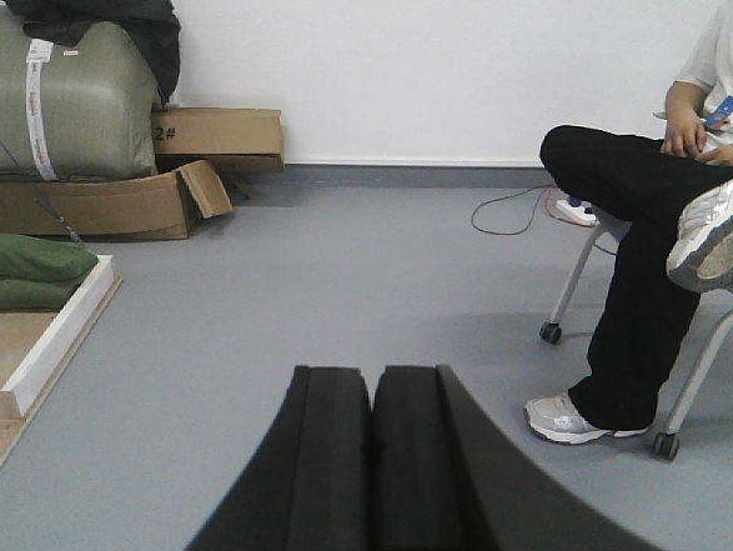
Estimate the camera's range to the point at (114, 295). Give it in meters. Roughly is fine.
1.9
The point at (636, 499) is how far from the camera? Give it in meters. Roughly is fine.
1.3
How far is the point at (211, 246) from where the picture was taken? Give it in meters. Roughly is fine.
2.2
Give the depth of the point at (585, 321) relative to the camera. Give it in meters. Roughly is fine.
1.8
